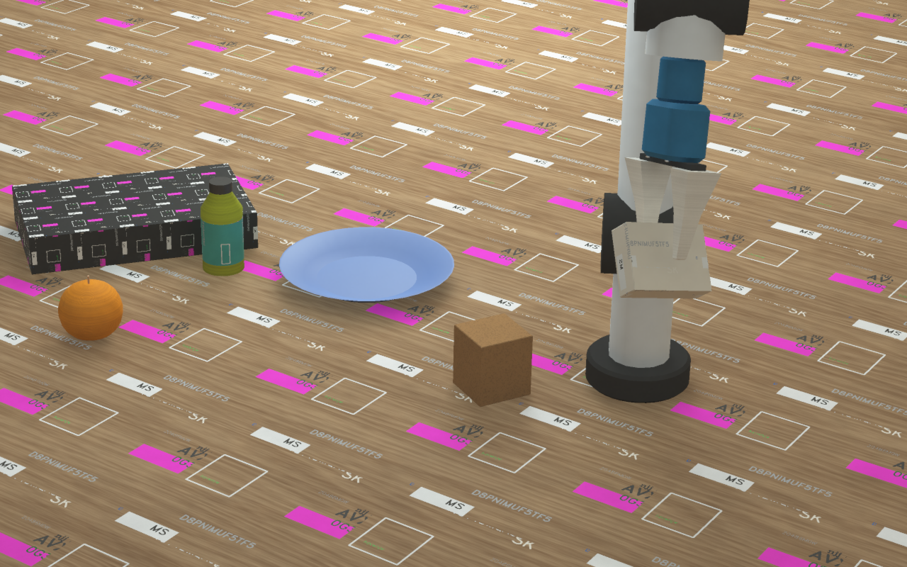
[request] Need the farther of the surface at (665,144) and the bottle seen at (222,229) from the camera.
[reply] The bottle seen at (222,229).
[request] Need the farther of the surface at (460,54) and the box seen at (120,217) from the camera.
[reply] The surface at (460,54).
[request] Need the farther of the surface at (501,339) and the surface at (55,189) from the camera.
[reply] The surface at (55,189).
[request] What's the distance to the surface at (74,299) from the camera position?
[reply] 2.34m.
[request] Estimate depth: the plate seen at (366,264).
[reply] 2.58m.
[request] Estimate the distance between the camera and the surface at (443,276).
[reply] 2.51m.
